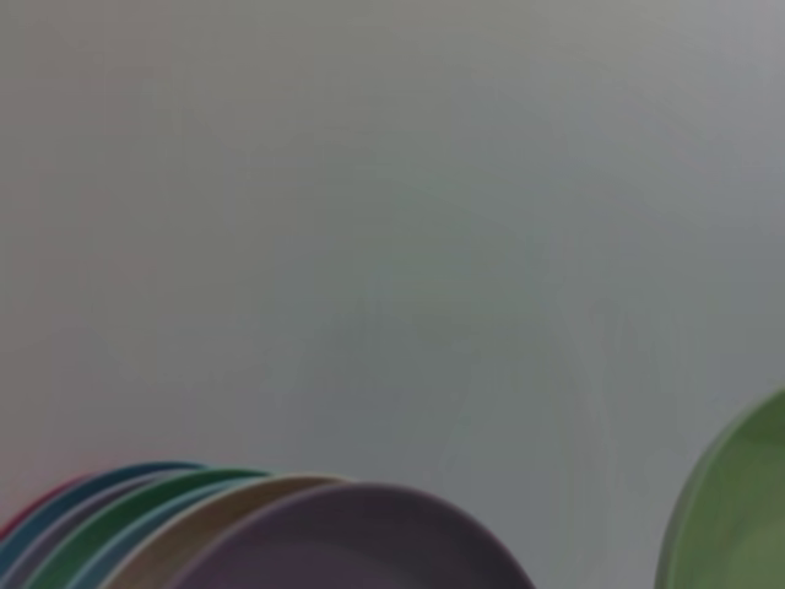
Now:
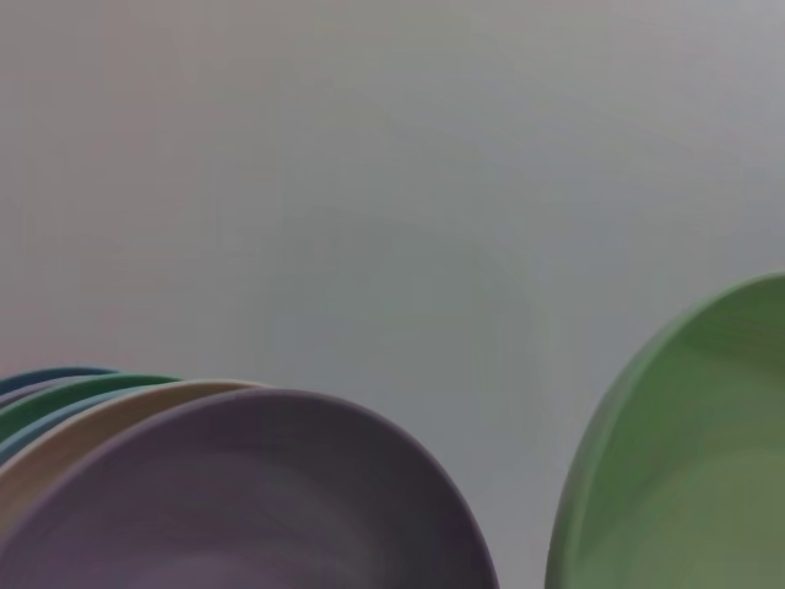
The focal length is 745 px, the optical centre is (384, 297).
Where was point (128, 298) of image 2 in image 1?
[205, 397]
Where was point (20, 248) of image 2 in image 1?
[110, 358]
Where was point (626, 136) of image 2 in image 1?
[654, 217]
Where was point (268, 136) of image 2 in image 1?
[323, 242]
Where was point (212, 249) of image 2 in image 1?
[278, 347]
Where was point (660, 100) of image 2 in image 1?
[684, 181]
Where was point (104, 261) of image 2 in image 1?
[184, 365]
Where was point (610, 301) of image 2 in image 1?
[652, 374]
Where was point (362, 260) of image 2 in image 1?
[414, 349]
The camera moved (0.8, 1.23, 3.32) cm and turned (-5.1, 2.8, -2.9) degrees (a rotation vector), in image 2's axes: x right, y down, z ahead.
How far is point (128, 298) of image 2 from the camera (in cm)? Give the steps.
Same point in image 1: (205, 397)
Lens distortion: small
With the camera's turn undone = (205, 397) rotated by (5.1, -2.8, 2.9) degrees = (164, 321)
Shift in x = 164 - 128 = 36 px
Pixels from centre = 164 - 384 = -220 px
Depth = (focal length * move right - pixels from centre * move ahead) / shift = (745 * 0.8 - (-220) * 3.32) / 36 = (596 - (-730.4)) / 36 = 1326.4 / 36 = 36.8 cm
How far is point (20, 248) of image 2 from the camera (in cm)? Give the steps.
Same point in image 1: (110, 358)
Lens distortion: small
With the camera's turn undone = (110, 358) rotated by (5.1, -2.8, 2.9) degrees = (68, 277)
Shift in x = 68 - 20 = 48 px
Pixels from centre = 68 - 384 = -316 px
Depth = (focal length * move right - pixels from centre * move ahead) / shift = (745 * 0.8 - (-316) * 3.32) / 48 = (596 - (-1049.12)) / 48 = 1645.12 / 48 = 34.3 cm
